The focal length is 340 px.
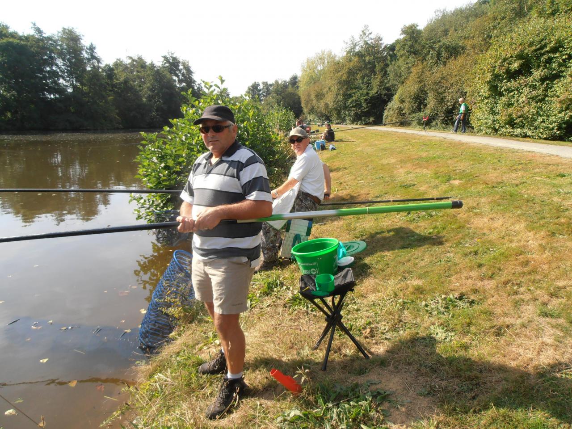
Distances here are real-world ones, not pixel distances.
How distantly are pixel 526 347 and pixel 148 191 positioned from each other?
12.7 feet

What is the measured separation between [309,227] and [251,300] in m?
1.28

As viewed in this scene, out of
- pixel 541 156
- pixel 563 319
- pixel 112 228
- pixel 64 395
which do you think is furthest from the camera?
pixel 541 156

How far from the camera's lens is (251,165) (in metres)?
2.37

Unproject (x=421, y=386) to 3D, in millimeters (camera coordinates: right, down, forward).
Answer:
(995, 1268, 2506)

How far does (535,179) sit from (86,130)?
50.9m

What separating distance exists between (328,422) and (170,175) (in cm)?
516

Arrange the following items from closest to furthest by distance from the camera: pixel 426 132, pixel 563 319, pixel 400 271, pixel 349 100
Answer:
pixel 563 319, pixel 400 271, pixel 426 132, pixel 349 100

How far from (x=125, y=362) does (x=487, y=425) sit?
3482 mm

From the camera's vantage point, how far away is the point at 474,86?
57.2 ft

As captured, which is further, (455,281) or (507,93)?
(507,93)

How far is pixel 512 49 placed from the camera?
1400 centimetres

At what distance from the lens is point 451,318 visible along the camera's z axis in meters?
3.14

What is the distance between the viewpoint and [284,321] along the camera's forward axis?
12.0 ft

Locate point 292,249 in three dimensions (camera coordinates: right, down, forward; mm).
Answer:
(73, 371, 3602)

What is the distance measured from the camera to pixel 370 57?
45031 mm

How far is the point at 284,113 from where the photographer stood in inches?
948

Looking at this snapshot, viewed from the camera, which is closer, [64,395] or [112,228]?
[112,228]

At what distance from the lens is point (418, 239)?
4.95 metres

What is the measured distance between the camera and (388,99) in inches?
1533

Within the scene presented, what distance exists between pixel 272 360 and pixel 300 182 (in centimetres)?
259

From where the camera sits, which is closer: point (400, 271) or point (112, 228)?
point (112, 228)

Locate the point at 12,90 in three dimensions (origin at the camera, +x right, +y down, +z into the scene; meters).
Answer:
(-32.50, -14.75, 40.50)
